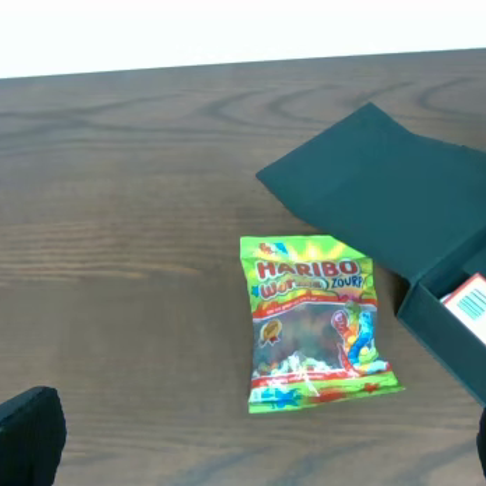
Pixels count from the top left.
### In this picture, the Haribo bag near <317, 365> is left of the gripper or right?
right

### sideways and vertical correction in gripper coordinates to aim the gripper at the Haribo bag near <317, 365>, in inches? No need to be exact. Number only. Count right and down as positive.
2, 8

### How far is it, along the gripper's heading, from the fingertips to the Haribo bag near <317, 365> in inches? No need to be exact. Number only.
10

